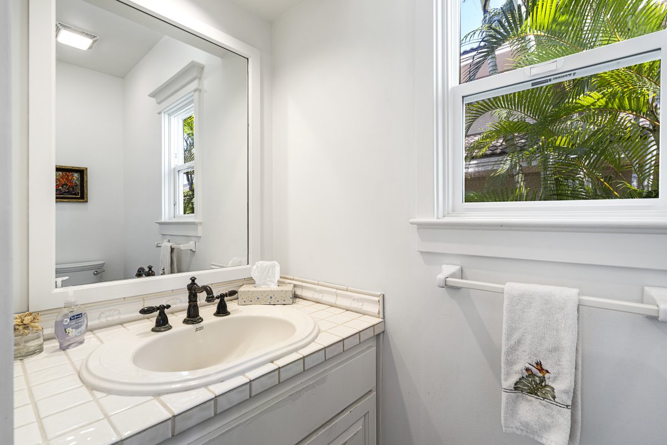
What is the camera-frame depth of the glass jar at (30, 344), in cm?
90.7
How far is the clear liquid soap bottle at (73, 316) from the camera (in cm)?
97.1
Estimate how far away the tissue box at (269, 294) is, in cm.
141.9
